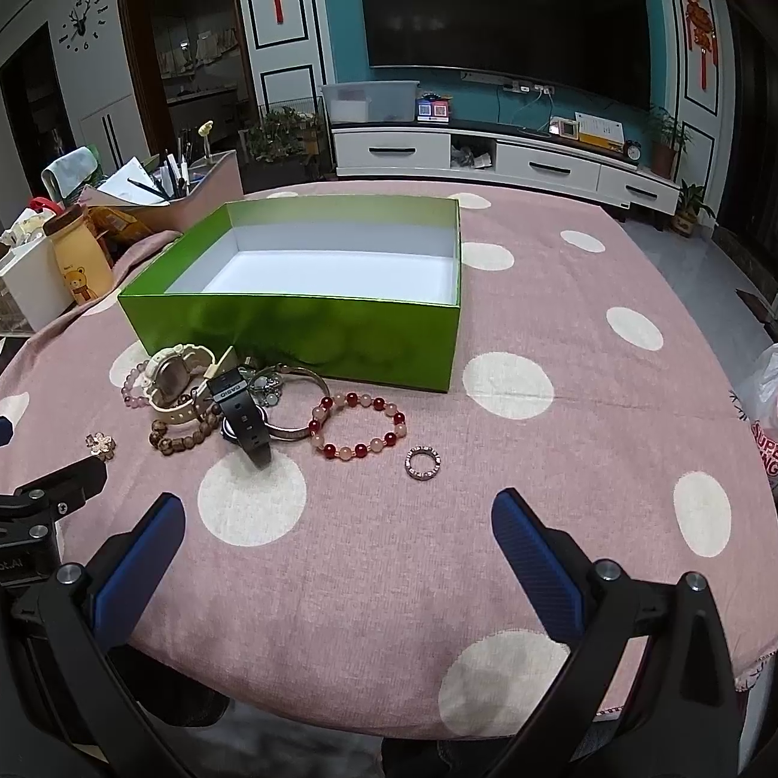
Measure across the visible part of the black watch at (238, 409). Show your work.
Physical size ≈ 4.8 cm
Edges: (222, 374), (257, 449)
Apparent size = sqrt((257 - 222)^2 + (449 - 374)^2) = 83 px
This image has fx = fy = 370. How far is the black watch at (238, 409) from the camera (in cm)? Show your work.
Distance from the camera = focal length * physical size / apparent size = 370 * 4.8 / 83 = 21.4 cm
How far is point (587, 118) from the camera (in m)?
1.297
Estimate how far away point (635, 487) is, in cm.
18.2
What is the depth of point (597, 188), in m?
1.392
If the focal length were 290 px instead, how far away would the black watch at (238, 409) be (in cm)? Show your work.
Distance from the camera = focal length * physical size / apparent size = 290 * 4.8 / 83 = 16.8 cm
